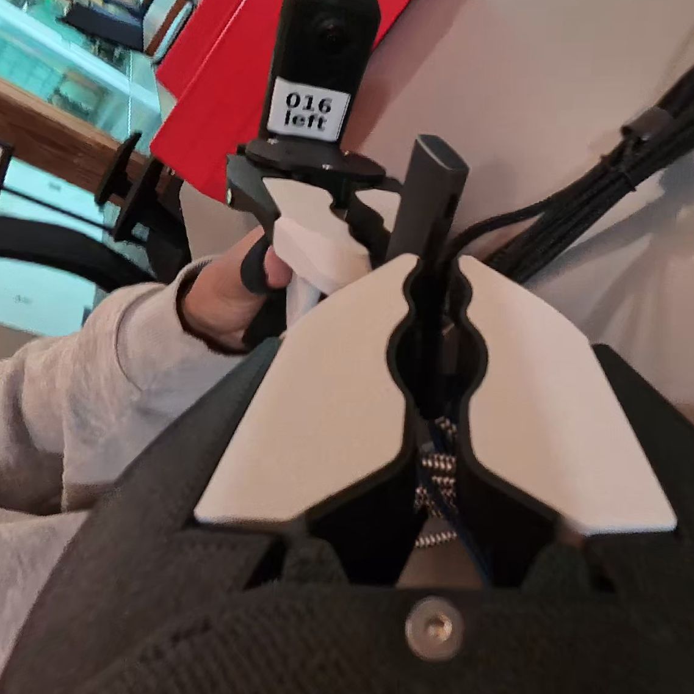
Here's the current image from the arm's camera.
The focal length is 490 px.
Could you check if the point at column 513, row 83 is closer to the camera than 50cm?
yep

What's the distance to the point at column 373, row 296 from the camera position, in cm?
10.9cm

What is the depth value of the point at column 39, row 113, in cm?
164.9cm

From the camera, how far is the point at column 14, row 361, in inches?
16.9in

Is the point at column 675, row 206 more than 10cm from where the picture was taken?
yep

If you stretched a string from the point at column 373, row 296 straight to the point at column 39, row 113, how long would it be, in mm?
1937mm

